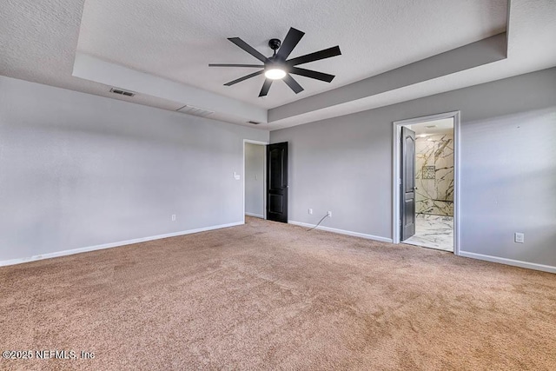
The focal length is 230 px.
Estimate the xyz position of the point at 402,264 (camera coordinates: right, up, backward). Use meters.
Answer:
(1.72, -1.09, -3.21)

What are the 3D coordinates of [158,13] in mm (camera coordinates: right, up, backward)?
(-1197, 1723, -2328)

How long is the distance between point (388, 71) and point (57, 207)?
5.44 meters

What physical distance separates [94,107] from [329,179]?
457 cm

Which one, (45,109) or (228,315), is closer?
(228,315)

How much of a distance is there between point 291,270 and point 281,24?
112 inches

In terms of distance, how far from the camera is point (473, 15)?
7.74ft

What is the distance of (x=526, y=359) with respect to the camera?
152cm

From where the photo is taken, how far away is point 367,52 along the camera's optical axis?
10.0 feet

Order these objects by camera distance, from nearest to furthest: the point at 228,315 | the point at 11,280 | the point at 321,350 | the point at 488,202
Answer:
the point at 321,350 < the point at 228,315 < the point at 11,280 < the point at 488,202

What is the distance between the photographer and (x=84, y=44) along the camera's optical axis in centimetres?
287

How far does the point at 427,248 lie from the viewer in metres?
3.96

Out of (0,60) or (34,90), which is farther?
(34,90)

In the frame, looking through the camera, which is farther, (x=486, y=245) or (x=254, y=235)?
(x=254, y=235)

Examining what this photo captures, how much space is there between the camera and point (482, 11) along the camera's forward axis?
2307 millimetres

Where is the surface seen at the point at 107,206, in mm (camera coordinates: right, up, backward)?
(-2902, -354, -3951)

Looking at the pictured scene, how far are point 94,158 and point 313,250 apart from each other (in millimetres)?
3904

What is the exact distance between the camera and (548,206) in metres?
2.93

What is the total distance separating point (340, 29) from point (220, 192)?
4077 mm

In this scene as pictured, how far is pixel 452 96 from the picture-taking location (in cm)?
362

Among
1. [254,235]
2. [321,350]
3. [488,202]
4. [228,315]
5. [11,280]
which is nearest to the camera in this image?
[321,350]

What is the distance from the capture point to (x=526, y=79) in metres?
3.06

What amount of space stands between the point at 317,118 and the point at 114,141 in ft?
13.2
